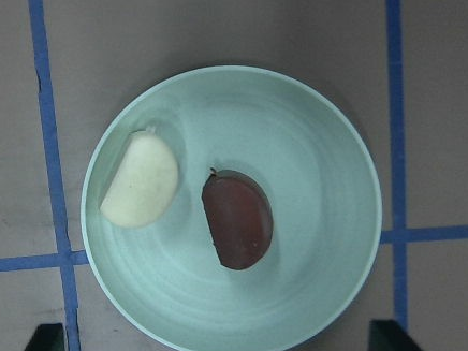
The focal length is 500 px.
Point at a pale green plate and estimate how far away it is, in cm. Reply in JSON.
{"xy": [253, 121], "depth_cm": 34.5}
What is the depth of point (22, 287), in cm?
36.9
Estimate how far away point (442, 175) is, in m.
0.349
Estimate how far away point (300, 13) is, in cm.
33.9
